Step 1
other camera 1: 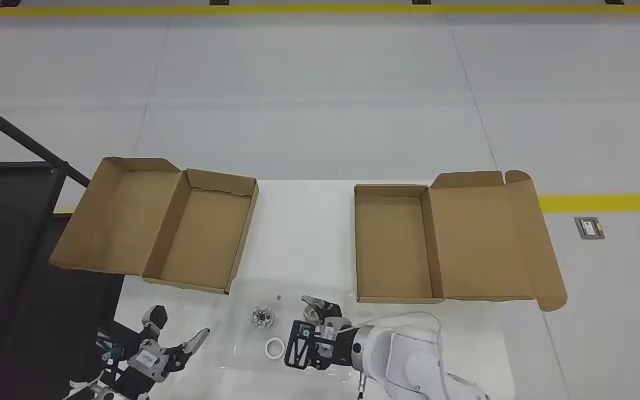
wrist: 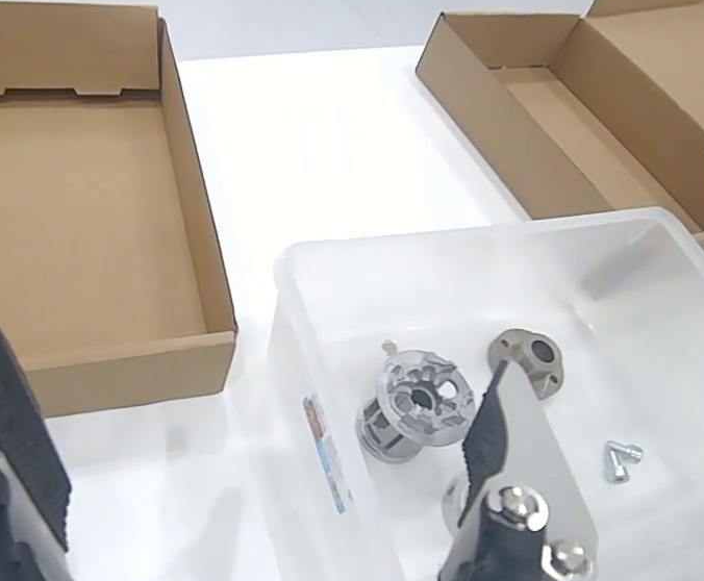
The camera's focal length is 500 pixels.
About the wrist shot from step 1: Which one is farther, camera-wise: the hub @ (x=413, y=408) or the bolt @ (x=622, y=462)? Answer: The bolt, by depth.
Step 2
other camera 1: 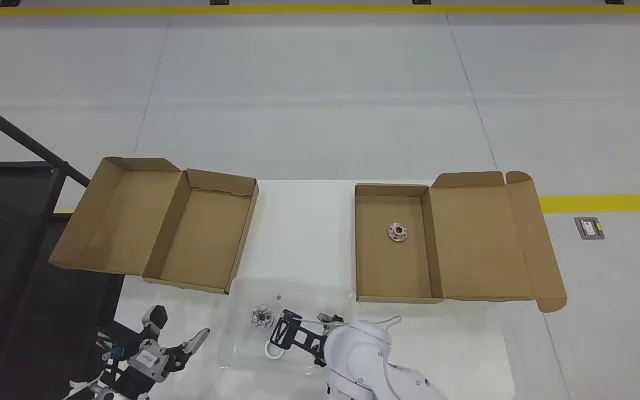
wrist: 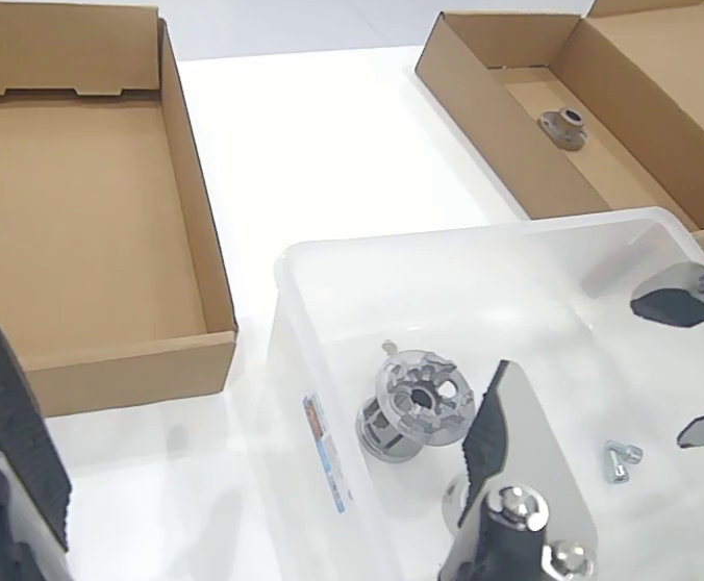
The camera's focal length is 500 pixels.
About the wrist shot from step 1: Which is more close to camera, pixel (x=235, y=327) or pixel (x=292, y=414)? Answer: Closer: pixel (x=235, y=327)
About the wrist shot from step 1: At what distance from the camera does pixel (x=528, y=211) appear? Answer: Somewhere near 50.1 centimetres.
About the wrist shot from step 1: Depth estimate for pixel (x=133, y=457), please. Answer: 26.4 centimetres, roughly.
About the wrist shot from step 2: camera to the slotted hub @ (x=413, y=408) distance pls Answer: It's roughly 29.0 centimetres from the lens.
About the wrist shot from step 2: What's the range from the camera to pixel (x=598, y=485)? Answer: Pixel (x=598, y=485) sits about 36.8 centimetres away.
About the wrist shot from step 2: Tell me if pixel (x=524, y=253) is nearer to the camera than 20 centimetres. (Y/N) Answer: N
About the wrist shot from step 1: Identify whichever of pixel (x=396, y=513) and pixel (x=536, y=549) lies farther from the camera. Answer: Pixel (x=396, y=513) sits farther back.
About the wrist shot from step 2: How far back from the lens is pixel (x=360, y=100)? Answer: The depth is 52.6 centimetres.
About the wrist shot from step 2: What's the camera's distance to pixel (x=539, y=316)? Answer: Roughly 43.7 centimetres from the viewpoint.
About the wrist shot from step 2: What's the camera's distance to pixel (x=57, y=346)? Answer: Looks like 28.2 centimetres.
